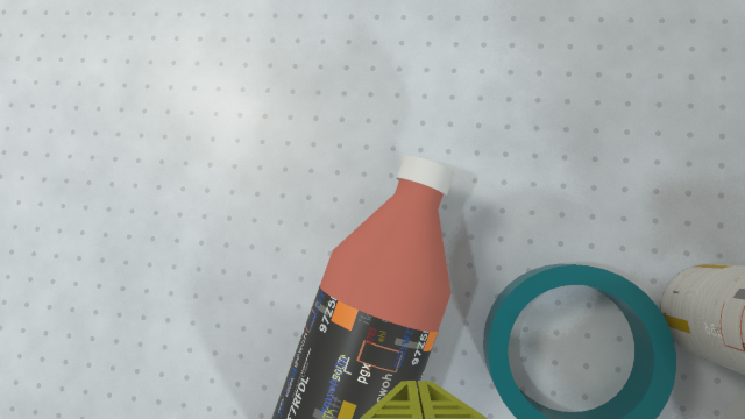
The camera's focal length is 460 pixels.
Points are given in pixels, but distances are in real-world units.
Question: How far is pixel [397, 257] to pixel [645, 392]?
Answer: 6.0 inches

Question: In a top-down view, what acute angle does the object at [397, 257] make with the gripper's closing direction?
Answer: 70°

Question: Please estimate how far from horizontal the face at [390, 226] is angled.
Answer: 33°

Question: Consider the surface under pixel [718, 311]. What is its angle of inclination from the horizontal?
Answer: 90°

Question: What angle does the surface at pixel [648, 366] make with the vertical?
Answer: 2°

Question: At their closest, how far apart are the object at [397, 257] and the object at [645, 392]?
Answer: 1.1 inches

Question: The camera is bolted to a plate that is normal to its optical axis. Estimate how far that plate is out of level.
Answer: 9°

